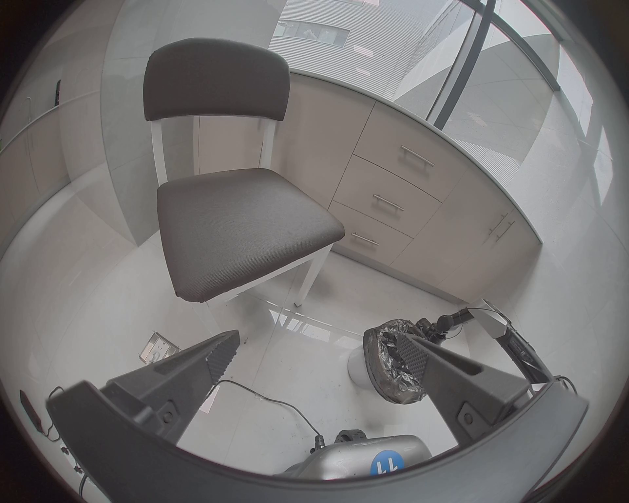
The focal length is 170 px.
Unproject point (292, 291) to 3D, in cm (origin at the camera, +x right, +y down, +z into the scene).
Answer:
(-10.1, 18.2, 75.8)

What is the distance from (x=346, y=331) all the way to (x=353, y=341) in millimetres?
54

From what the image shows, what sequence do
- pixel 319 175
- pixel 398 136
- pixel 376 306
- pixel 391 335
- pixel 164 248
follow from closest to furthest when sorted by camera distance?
pixel 164 248
pixel 391 335
pixel 398 136
pixel 319 175
pixel 376 306

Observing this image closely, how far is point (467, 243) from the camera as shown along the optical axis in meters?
0.704

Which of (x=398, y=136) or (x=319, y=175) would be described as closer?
(x=398, y=136)

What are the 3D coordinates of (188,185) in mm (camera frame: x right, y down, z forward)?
(-314, -164, 347)

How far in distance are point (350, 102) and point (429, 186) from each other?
1.495 ft

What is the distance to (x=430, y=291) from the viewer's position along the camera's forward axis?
3.464 ft

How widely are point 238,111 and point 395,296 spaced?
1.116 meters

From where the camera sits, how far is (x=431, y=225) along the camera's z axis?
0.710 meters

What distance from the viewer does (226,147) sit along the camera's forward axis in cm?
67.1

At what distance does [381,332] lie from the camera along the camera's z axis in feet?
1.526

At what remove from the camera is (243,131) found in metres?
0.611

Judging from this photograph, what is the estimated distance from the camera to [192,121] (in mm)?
585

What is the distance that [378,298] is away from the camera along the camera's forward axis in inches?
35.03

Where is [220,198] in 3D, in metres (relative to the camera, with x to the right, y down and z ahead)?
(-0.211, -0.118, 0.341)

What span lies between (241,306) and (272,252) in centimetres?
46.3

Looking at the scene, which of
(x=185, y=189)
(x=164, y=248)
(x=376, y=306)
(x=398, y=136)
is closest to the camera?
(x=164, y=248)

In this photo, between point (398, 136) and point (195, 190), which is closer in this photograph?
point (195, 190)

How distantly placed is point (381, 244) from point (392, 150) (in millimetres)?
461

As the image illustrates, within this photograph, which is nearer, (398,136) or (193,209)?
(193,209)

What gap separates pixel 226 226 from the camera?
290mm

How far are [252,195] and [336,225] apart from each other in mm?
215
